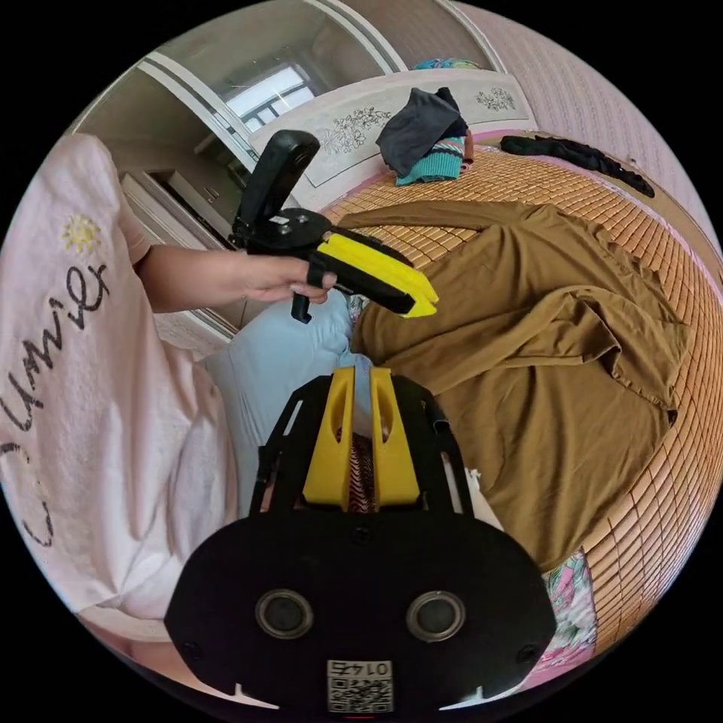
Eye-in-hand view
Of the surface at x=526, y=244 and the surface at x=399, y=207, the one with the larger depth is the surface at x=399, y=207.
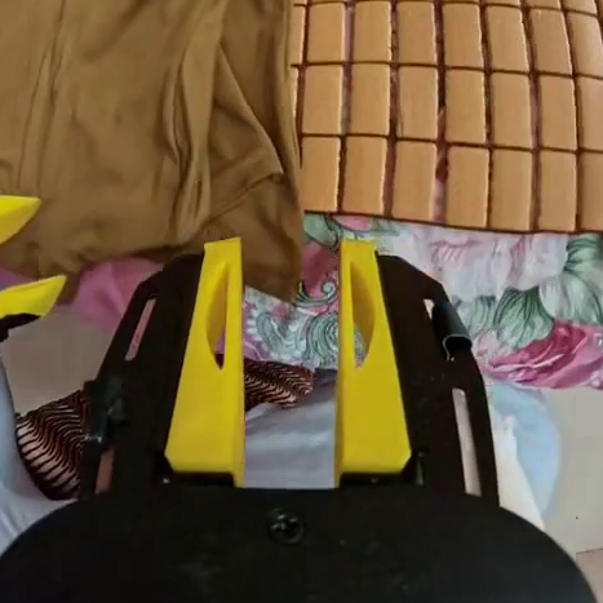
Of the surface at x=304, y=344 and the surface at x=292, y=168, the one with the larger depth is the surface at x=304, y=344.
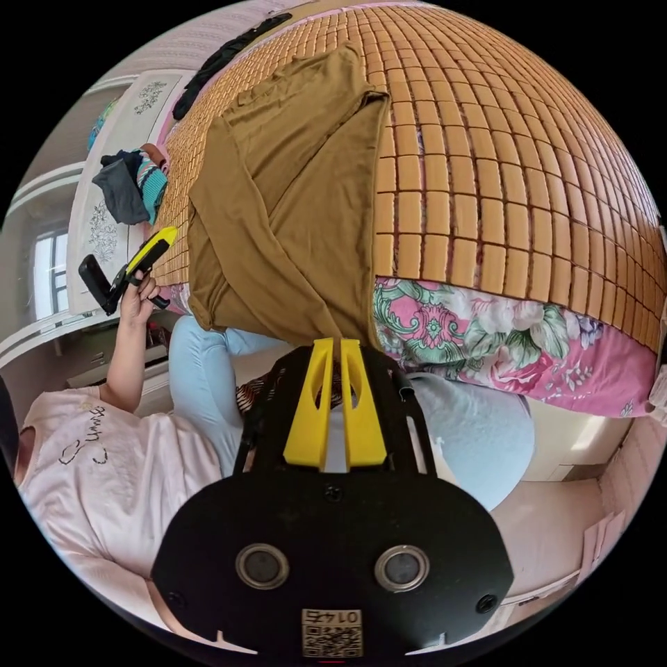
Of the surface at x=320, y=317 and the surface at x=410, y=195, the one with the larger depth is the surface at x=320, y=317.
